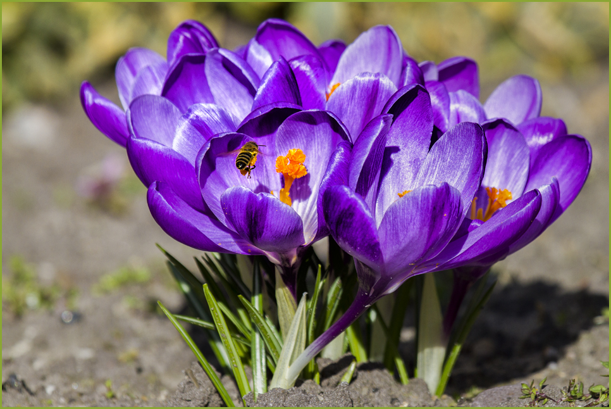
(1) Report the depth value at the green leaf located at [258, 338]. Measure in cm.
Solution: I'd say 27.0 cm.
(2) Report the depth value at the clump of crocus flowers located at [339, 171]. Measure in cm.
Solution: I'd say 22.3 cm.
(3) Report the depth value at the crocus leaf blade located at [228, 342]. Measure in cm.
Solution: I'd say 26.2 cm.
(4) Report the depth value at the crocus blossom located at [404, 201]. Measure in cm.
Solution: I'd say 21.7 cm.
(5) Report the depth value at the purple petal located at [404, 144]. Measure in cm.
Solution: I'd say 23.9 cm.
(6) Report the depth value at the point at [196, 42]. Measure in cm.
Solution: I'd say 27.2 cm.
